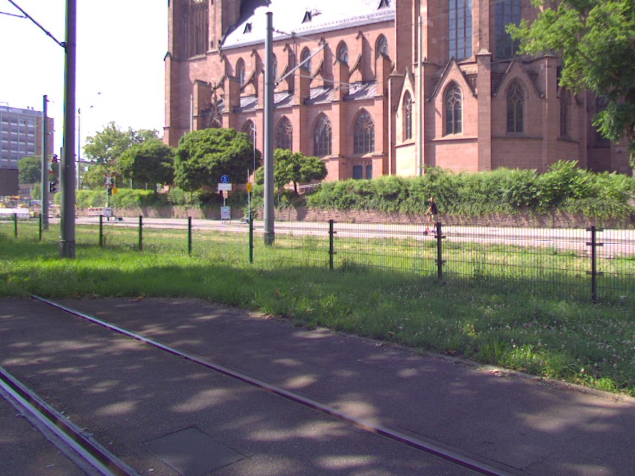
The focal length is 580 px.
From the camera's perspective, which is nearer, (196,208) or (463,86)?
(463,86)

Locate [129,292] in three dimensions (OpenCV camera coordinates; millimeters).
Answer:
(-2914, 804, 9406)

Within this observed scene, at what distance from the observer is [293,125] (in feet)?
200

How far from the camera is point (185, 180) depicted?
50138 mm

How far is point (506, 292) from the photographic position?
846cm

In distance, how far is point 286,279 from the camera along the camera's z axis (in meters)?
10.9

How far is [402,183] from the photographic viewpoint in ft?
122

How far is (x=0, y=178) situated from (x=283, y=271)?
219 feet

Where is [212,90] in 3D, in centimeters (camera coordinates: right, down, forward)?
(-1336, -1851, 7476)

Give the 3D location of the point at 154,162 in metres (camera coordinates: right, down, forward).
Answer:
(-16.09, -7.44, 58.84)

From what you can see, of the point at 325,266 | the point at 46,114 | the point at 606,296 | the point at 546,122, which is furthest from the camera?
the point at 546,122

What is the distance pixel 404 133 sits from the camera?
45.4m

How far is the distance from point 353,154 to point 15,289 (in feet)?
165

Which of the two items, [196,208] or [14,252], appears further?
[196,208]

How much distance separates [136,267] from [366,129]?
46359mm

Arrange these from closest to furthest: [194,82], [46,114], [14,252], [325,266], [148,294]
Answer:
[148,294], [325,266], [14,252], [46,114], [194,82]

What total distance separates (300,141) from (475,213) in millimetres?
31193

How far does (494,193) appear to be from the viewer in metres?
32.4

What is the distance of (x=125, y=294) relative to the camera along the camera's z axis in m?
9.40

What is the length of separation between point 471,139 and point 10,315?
119ft

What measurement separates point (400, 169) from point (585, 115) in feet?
49.1

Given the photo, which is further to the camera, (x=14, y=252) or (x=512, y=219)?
(x=512, y=219)

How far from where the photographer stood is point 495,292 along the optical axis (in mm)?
8581
